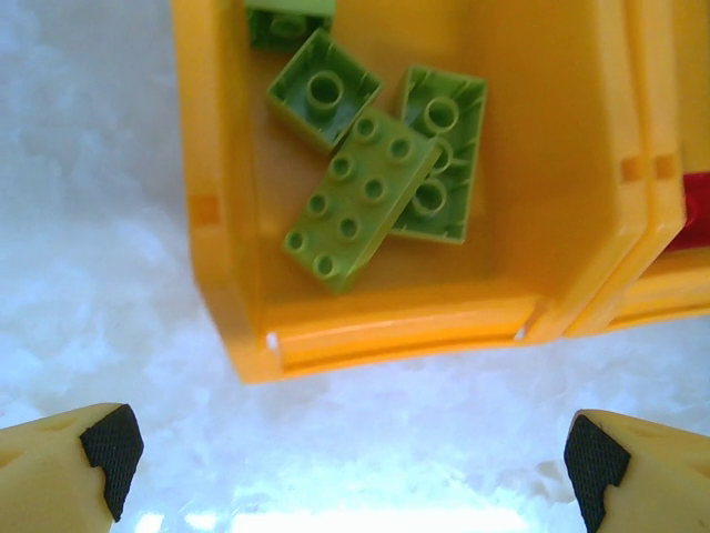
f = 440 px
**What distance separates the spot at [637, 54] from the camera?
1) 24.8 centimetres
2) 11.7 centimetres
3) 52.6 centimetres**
2

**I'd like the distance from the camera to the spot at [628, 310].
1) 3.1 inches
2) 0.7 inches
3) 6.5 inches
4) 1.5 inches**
3

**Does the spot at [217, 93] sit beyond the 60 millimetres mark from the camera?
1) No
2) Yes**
2

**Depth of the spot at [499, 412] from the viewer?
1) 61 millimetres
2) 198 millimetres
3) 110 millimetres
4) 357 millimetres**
2

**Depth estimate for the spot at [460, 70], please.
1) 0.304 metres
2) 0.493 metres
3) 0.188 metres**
3

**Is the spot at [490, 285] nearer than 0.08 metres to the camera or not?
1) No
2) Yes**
1

